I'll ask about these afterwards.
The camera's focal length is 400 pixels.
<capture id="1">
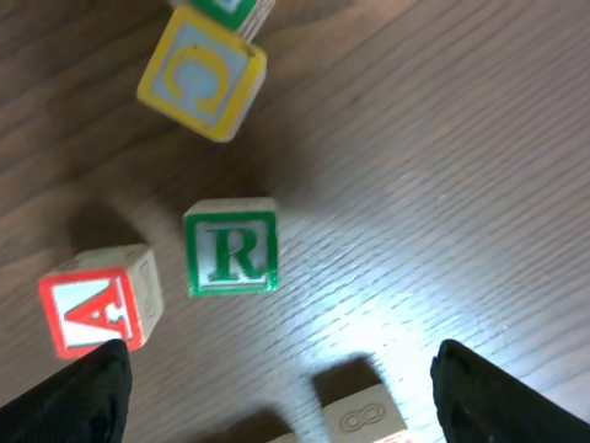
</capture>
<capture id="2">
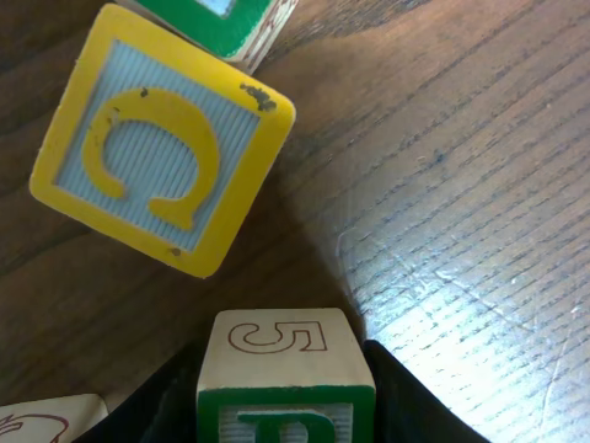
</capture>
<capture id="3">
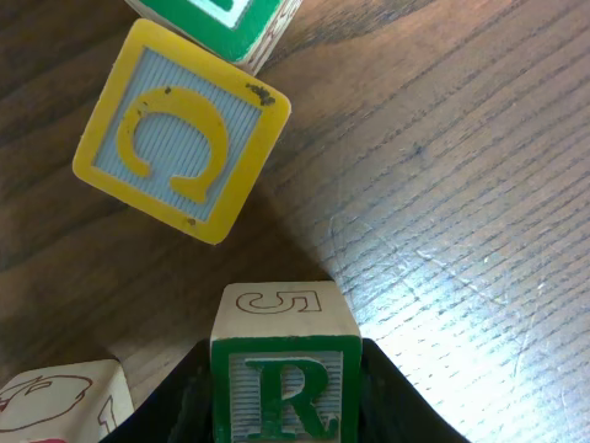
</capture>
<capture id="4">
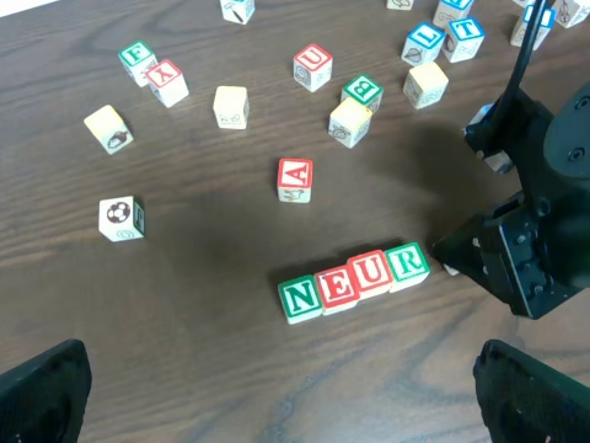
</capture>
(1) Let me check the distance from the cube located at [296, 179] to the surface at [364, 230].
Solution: 3.1 inches
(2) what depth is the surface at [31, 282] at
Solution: 13.8 inches
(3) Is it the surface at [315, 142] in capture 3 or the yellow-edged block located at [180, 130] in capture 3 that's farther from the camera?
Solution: the surface at [315, 142] in capture 3
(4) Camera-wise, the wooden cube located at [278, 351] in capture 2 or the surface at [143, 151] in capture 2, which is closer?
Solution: the surface at [143, 151] in capture 2
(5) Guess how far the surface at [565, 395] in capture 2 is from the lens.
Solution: 4.1 inches
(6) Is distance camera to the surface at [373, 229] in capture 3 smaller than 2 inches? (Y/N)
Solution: N
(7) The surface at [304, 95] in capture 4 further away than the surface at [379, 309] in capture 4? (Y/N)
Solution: Y
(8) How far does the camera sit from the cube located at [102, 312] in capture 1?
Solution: 5.1 inches
